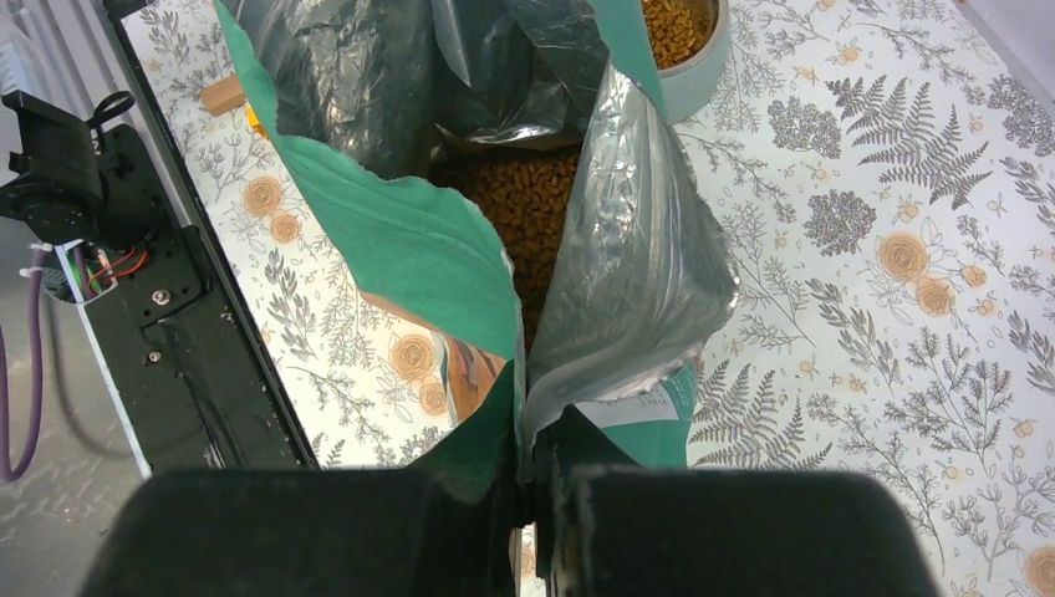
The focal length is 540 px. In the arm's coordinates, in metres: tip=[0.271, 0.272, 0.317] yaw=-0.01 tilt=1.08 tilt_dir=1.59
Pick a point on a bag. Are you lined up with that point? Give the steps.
Bag: pixel (408, 229)
Where the gripper would land, going straight down: (561, 399)
Error right in the picture ≈ -0.021 m
Error up in the picture ≈ 0.026 m
Picture right, in the arm's axes = (cos(yaw), sin(yaw)) = (cos(-0.01), sin(-0.01)) = (1.000, -0.010)
Picture up, in the arm's axes = (-sin(yaw), cos(yaw)) = (0.010, 1.000)
Move = error right × picture right + error up × picture up = -0.021 × (1.000, -0.010) + 0.026 × (0.010, 1.000) = (-0.021, 0.026) m
Goal = tip + move = (0.271, 0.272) + (-0.021, 0.026) = (0.250, 0.298) m
Length of the move = √((-0.021)² + 0.026²) = 0.033 m
Lined up (within 0.02 m)? 0.033 ≥ 0.02, so no
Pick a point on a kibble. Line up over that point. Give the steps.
Kibble: pixel (679, 27)
Where the gripper would land, going straight down: (561, 399)
Error right in the picture ≈ 0.114 m
Error up in the picture ≈ 0.326 m
Picture right, in the arm's axes = (cos(yaw), sin(yaw)) = (cos(-0.01), sin(-0.01)) = (1.000, -0.010)
Picture up, in the arm's axes = (-sin(yaw), cos(yaw)) = (0.010, 1.000)
Move = error right × picture right + error up × picture up = 0.114 × (1.000, -0.010) + 0.326 × (0.010, 1.000) = (0.117, 0.325) m
Goal = tip + move = (0.271, 0.272) + (0.117, 0.325) = (0.388, 0.597) m
Length of the move = √(0.117² + 0.325²) = 0.345 m
Already lined up (within 0.02 m)? 0.345 ≥ 0.02, so no
